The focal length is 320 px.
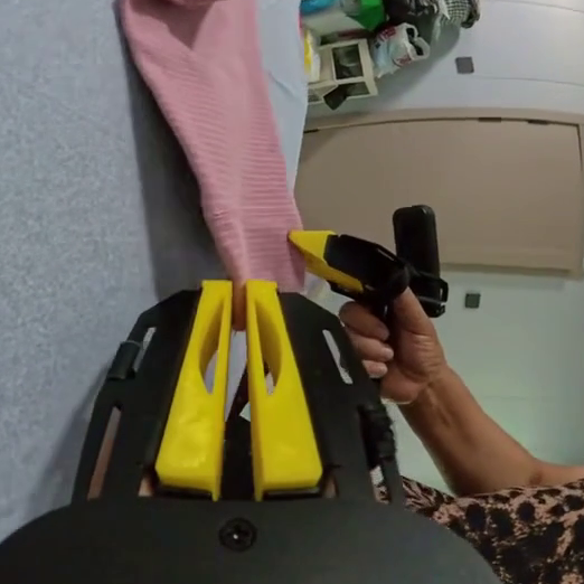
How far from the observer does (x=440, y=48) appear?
4.612 ft

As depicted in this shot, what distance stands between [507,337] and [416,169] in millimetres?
1162

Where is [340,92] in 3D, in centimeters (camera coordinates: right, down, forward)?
(29.9, -107.0, 152.4)

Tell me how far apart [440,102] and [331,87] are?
641 millimetres

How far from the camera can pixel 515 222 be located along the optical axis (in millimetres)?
1575

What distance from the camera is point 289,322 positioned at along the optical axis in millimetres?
105

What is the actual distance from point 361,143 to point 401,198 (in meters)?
0.398

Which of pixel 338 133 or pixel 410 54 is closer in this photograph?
pixel 410 54

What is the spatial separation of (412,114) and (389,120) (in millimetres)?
137

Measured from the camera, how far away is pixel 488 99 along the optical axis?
142.1 centimetres

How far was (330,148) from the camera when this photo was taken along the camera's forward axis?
72.95 inches

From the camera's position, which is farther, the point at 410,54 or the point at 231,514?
the point at 410,54

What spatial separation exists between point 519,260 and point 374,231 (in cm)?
90.7

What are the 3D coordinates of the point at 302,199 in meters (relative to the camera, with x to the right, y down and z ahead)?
(0.079, -0.597, 2.021)

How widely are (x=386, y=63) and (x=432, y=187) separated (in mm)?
728

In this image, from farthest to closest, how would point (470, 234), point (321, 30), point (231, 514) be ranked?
point (470, 234), point (321, 30), point (231, 514)

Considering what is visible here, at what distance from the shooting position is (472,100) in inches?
57.45

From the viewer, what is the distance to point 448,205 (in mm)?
1707

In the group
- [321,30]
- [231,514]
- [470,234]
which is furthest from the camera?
[470,234]

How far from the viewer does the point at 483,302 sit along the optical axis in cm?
177.4

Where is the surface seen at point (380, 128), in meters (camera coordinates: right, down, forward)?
(0.551, -0.950, 1.705)

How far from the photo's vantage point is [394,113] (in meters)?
1.650
